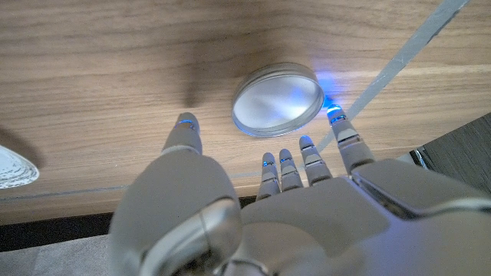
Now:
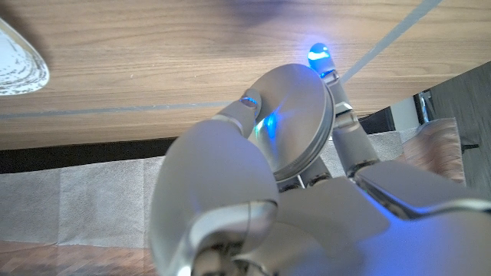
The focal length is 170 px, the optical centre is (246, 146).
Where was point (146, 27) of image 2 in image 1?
[124, 136]
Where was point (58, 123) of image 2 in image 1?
[49, 202]
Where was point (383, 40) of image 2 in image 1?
[333, 131]
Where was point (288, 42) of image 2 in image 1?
[248, 137]
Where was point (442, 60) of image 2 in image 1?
[398, 139]
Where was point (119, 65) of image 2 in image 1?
[104, 159]
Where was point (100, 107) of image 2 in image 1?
[88, 188]
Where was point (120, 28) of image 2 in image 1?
[102, 138]
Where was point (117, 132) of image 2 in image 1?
[106, 205]
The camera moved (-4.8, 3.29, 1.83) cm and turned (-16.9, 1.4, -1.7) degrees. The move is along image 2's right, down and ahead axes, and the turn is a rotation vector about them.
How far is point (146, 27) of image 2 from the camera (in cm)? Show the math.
In image 1: (124, 136)
Lens distortion: small, but non-square pixels can throw off triangulation
Depth ≈ 15.8 cm
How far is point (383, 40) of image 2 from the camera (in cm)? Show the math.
In image 1: (333, 131)
Lens distortion: small, but non-square pixels can throw off triangulation
Depth ≈ 20.1 cm
